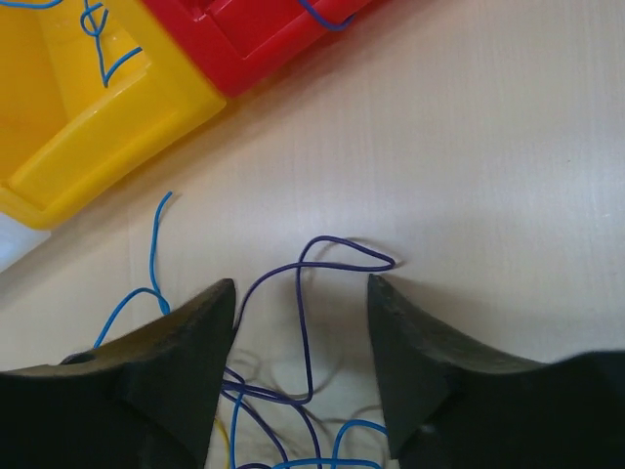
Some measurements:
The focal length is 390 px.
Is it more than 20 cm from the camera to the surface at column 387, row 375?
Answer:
no
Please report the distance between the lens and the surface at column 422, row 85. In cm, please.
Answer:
approx. 14.4 cm
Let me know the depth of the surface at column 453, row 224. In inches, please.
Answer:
approx. 5.5 in
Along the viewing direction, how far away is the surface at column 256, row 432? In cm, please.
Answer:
approx. 17.1 cm
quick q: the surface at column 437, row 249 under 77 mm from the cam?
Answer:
no
